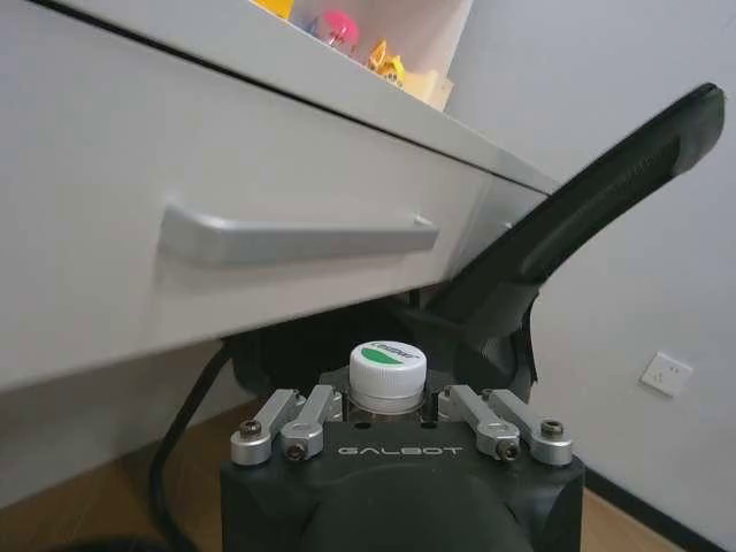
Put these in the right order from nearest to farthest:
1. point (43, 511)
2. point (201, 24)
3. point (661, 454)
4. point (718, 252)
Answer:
point (201, 24)
point (43, 511)
point (718, 252)
point (661, 454)

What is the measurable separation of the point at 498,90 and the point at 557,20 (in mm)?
211

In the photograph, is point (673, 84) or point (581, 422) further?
point (581, 422)

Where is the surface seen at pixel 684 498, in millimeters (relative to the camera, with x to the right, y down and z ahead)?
(817, 560, 1140)

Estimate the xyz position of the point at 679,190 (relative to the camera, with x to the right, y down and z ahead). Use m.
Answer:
(0.747, -0.212, 1.061)

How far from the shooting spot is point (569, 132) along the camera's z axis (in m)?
1.158

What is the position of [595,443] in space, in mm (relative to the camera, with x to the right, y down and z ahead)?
(635, 452, 1231)

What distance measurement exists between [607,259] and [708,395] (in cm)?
40.0

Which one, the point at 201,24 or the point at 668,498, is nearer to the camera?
the point at 201,24

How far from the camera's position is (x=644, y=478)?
3.854ft

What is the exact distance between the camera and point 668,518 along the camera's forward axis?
1.155 metres

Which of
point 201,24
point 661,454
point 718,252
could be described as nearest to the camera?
point 201,24

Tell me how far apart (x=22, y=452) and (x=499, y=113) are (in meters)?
1.275

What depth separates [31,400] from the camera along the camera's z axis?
0.639 meters

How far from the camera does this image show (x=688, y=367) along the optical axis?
3.578 ft

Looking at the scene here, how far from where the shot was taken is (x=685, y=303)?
108.3 centimetres

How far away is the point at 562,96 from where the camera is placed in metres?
1.160

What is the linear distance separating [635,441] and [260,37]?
1358 millimetres

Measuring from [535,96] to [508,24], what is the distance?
0.210 meters

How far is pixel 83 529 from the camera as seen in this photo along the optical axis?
0.667 metres

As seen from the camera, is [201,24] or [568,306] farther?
[568,306]

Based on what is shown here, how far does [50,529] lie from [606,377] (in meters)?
1.232

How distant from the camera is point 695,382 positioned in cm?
109.3
